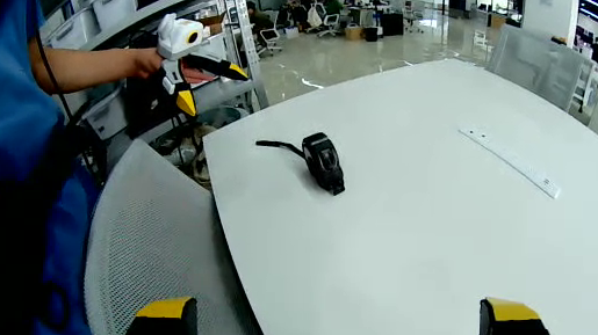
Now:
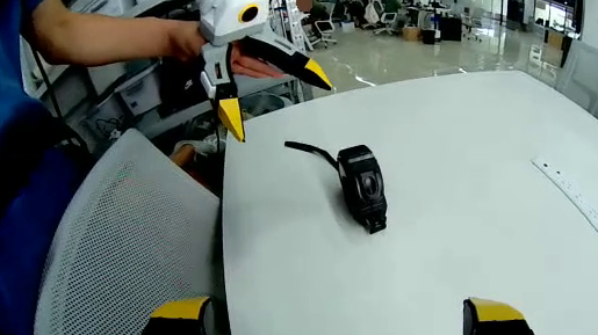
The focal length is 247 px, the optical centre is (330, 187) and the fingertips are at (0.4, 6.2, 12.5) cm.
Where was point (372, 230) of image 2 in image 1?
[335, 193]
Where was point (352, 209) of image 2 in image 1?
[318, 180]
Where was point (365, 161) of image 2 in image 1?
[323, 143]
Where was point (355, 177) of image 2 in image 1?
[318, 155]
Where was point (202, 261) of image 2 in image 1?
[207, 247]
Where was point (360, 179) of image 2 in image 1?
[321, 155]
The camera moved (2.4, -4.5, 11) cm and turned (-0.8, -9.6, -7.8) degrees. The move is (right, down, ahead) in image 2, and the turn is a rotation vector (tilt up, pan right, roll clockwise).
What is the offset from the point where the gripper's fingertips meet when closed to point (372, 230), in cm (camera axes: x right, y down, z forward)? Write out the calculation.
Same point in image 1: (335, 193)
Lens distortion: small
Corrected for the turn = (335, 193) rotated by (0.8, 9.6, 7.8) degrees = (376, 193)
Disparity in y = 193 - 230 = -37 px
Pixels from centre = 193 - 187 = 6 px
Depth = (focal length * move down - pixels from centre * move ahead) / disparity = (247 * (-4.5) - 6 * 11) / (-37) = (-1111.5 - 66) / (-37) = -1177.5 / (-37) = 31.8 cm
Right of the camera: about 5.6 cm
Down from the camera: about 5.8 cm
From the fingertips = (right, down, depth) - fingertips = (5.6, 5.8, 31.8) - (0.4, 6.2, 12.5) = (5.2, -0.4, 19.3) cm
Between the fingers? no
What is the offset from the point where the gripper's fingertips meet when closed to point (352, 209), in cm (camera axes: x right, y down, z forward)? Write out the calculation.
Same point in image 1: (318, 180)
Lens distortion: small
Corrected for the turn = (318, 180) rotated by (0.8, 9.6, 7.8) degrees = (361, 178)
Disparity in y = 178 - 209 = -31 px
Pixels from centre = 178 - 187 = -9 px
Depth = (focal length * move down - pixels from centre * move ahead) / disparity = (247 * (-4.5) - (-9) * 11) / (-31) = (-1111.5 - (-99)) / (-31) = -1012.5 / (-31) = 32.7 cm
Right of the camera = (x - centre x) * depth / focal length = (352 - 330) * 32.7 / 247 = 2.9 cm
Down from the camera = (y - centre y) * depth / focal length = (209 - 187) * 32.7 / 247 = 2.9 cm
From the fingertips = (right, down, depth) - fingertips = (2.9, 2.9, 32.7) - (0.4, 6.2, 12.5) = (2.5, -3.3, 20.2) cm
Between the fingers? no
